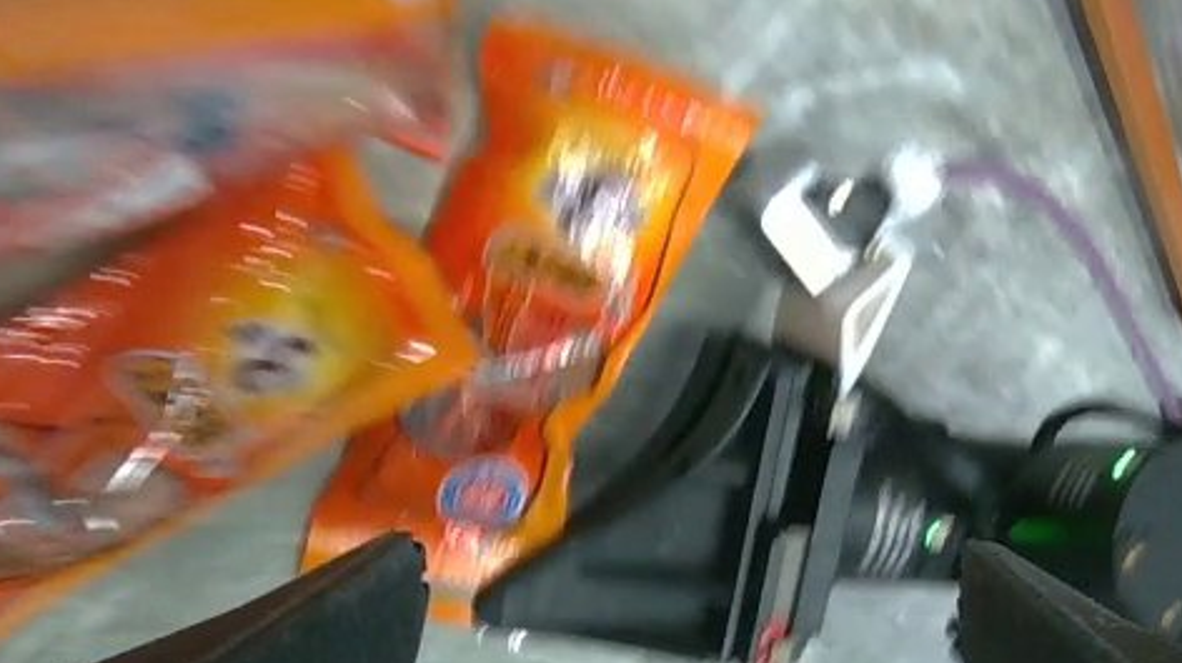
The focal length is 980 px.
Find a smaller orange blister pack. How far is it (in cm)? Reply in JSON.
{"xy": [271, 318], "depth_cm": 22.3}
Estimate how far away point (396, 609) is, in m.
0.136
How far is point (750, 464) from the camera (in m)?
0.295
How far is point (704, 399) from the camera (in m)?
0.305
